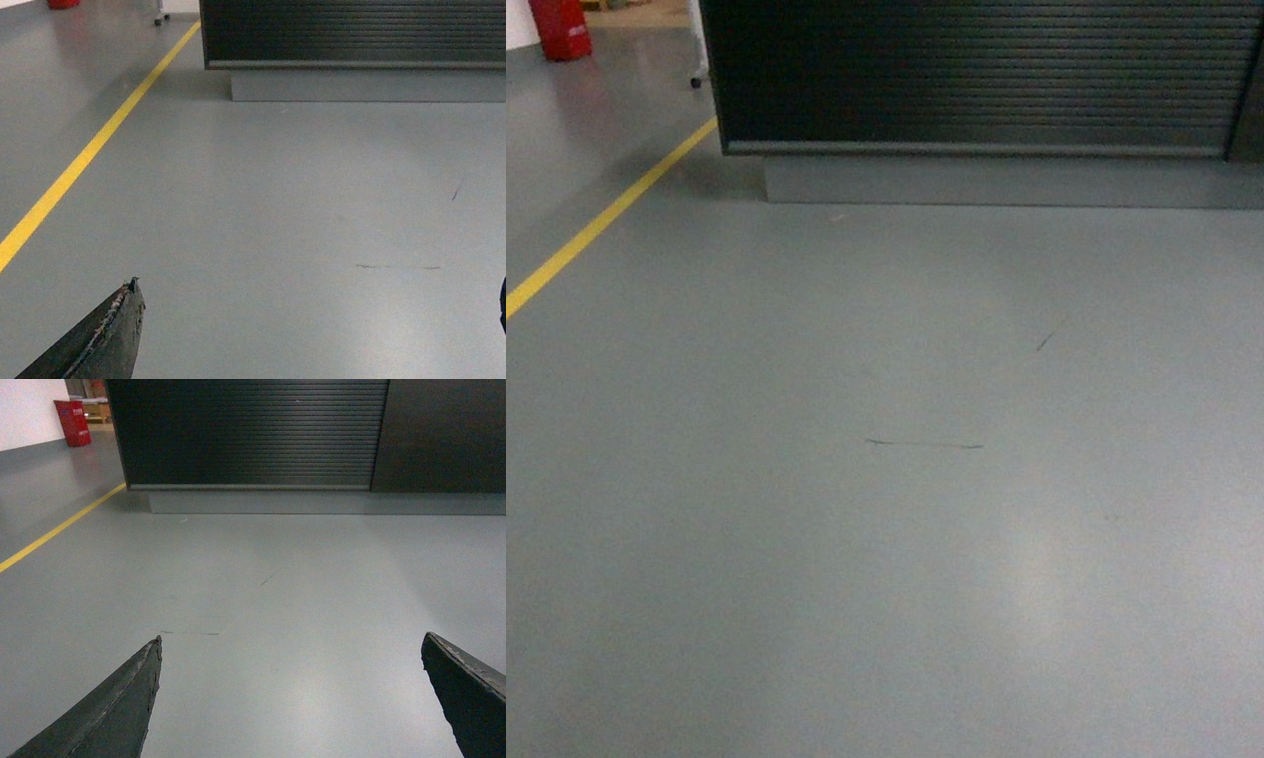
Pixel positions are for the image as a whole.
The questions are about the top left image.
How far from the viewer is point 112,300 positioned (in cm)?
9.0

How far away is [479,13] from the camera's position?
1.606m

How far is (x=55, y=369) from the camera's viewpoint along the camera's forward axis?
2.91 inches

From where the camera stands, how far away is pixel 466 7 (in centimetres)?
160.1

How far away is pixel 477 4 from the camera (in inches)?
62.46

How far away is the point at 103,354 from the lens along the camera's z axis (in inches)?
3.22

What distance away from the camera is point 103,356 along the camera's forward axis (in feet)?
0.269

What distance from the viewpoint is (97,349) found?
3.14 inches

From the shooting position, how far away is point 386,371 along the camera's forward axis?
751 mm
